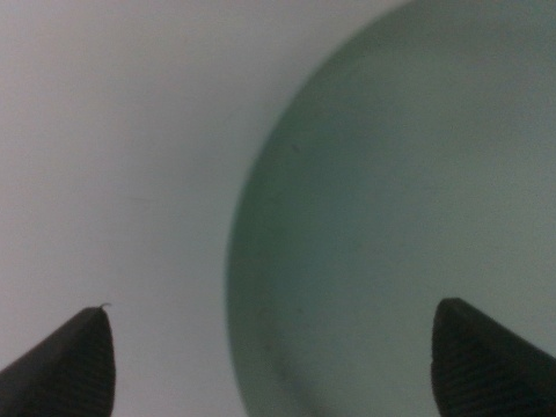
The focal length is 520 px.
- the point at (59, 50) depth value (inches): 6
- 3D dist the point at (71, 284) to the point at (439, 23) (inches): 6
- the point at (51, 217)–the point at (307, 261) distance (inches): 3
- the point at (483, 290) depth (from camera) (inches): 7
